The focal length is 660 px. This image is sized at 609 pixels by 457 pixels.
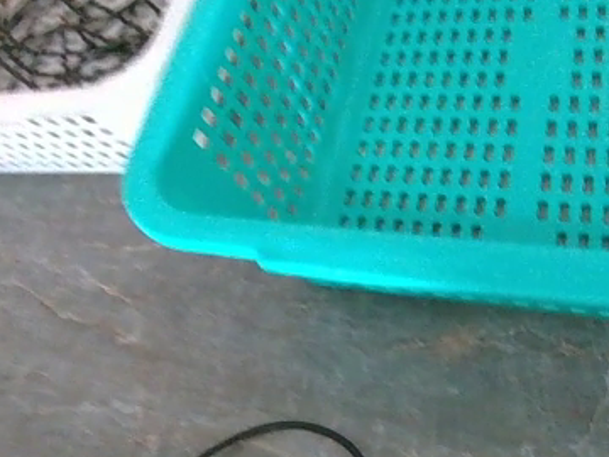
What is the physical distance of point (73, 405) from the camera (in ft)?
1.034

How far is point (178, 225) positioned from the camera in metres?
0.217

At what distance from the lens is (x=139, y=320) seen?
0.329 meters

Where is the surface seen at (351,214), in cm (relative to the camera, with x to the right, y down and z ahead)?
(2.2, -0.7, 32.2)

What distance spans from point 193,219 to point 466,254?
0.088 meters

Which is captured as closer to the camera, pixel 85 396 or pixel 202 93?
pixel 202 93

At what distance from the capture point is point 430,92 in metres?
0.346

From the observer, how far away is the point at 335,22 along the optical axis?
1.159ft

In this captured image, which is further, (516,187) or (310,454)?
(516,187)

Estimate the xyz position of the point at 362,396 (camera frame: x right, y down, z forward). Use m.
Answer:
(0.025, 0.072, 0.279)

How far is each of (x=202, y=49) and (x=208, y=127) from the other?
30 millimetres

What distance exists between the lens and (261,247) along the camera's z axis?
0.204 m

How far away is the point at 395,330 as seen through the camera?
0.952 ft

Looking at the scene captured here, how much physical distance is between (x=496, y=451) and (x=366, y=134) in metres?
0.168

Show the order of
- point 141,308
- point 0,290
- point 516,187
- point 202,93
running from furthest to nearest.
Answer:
1. point 0,290
2. point 141,308
3. point 516,187
4. point 202,93

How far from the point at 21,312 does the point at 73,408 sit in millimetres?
71

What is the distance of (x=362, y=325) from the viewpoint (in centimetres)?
29.6

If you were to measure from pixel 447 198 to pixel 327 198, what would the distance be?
5.8 centimetres

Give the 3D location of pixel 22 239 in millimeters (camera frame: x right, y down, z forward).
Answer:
(-164, 6, 381)

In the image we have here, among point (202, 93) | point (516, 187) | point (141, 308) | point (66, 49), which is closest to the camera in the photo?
point (202, 93)

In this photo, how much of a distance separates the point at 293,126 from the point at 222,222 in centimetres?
11.5

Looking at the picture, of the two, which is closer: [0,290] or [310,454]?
[310,454]

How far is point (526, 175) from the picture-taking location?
307mm
